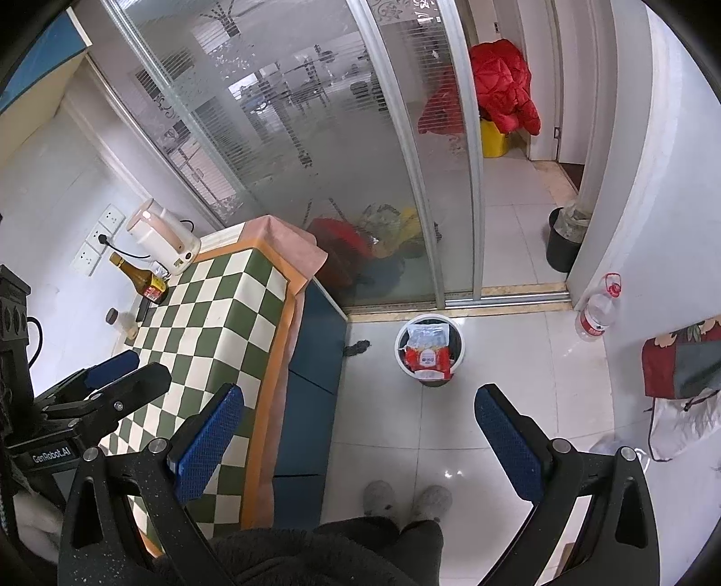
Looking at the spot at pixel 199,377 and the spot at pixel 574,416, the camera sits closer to the spot at pixel 199,377.
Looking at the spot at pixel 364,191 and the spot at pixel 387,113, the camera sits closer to the spot at pixel 387,113.
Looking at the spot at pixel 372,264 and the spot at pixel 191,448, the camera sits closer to the spot at pixel 191,448.
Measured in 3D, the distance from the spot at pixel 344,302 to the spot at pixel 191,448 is 1.30 m.
